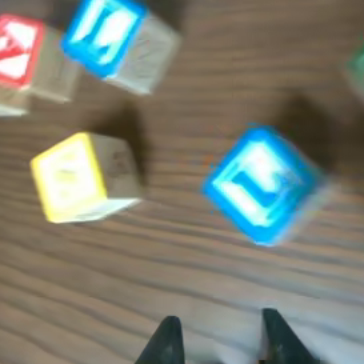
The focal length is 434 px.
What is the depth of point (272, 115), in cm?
17.6
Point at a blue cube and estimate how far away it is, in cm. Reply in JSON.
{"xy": [262, 183], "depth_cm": 14.5}
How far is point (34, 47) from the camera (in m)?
0.187
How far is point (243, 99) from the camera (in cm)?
18.1
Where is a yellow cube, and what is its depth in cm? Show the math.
Location: (87, 176)
Opposite edges: (36, 190), (134, 163)
Span in pixels = √((134 - 36)² + (190 - 163)²) = 102 px
Real span ≈ 4.4 cm
Distance = focal length · real span / span in pixels = 434 · 4.4 / 102 = 18.7 cm
